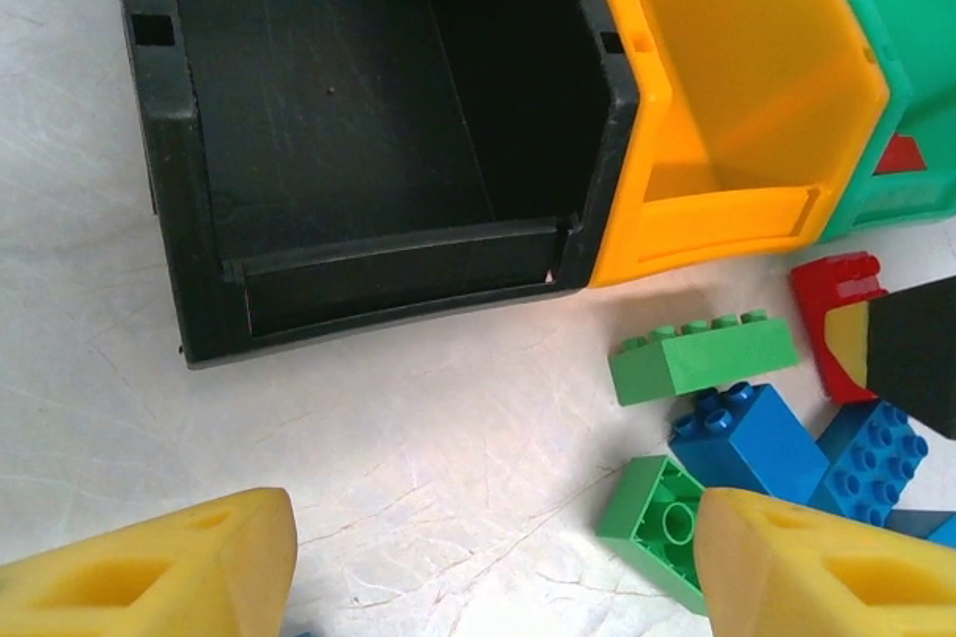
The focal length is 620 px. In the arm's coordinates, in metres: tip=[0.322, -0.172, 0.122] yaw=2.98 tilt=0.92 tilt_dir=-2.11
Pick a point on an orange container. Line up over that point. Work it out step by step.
Orange container: at (736, 211)
Where the gripper would land: (339, 528)
Error right in the image ≈ 0.121 m
Error up in the image ≈ 0.107 m
Image right, in the arm's axes = (cos(yaw), sin(yaw)) = (cos(2.98), sin(2.98)) = (-0.987, 0.161)
Image up, in the arm's axes = (-sin(yaw), cos(yaw)) = (-0.161, -0.987)
Move = error right · image right + error up · image up = 0.121 · (-0.987, 0.161) + 0.107 · (-0.161, -0.987) = (-0.137, -0.086) m
Goal = tip + move = (0.322, -0.172) + (-0.137, -0.086) = (0.185, -0.258) m
Distance to move = √((-0.137)² + (-0.086)²) = 0.162 m
Lined up to begin with (within 0.02 m)? 0.162 ≥ 0.02, so no
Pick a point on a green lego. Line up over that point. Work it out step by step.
Green lego: at (703, 359)
Where the gripper would land: (339, 528)
Error right in the image ≈ 0.113 m
Error up in the image ≈ 0.055 m
Image right, in the arm's axes = (cos(yaw), sin(yaw)) = (cos(2.98), sin(2.98)) = (-0.987, 0.161)
Image up, in the arm's axes = (-sin(yaw), cos(yaw)) = (-0.161, -0.987)
Move = error right · image right + error up · image up = 0.113 · (-0.987, 0.161) + 0.055 · (-0.161, -0.987) = (-0.120, -0.036) m
Goal = tip + move = (0.322, -0.172) + (-0.120, -0.036) = (0.202, -0.208) m
Distance to move = √((-0.120)² + (-0.036)²) = 0.125 m
Lined up to begin with (within 0.02 m)? 0.125 ≥ 0.02, so no
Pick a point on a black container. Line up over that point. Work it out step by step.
Black container: at (156, 147)
Where the gripper would land: (339, 528)
Error right in the image ≈ -0.058 m
Error up in the image ≈ 0.066 m
Image right, in the arm's axes = (cos(yaw), sin(yaw)) = (cos(2.98), sin(2.98)) = (-0.987, 0.161)
Image up, in the arm's axes = (-sin(yaw), cos(yaw)) = (-0.161, -0.987)
Move = error right · image right + error up · image up = -0.058 · (-0.987, 0.161) + 0.066 · (-0.161, -0.987) = (0.047, -0.074) m
Goal = tip + move = (0.322, -0.172) + (0.047, -0.074) = (0.369, -0.246) m
Distance to move = √(0.047² + (-0.074)²) = 0.088 m
Lined up to begin with (within 0.02 m)? 0.088 ≥ 0.02, so no
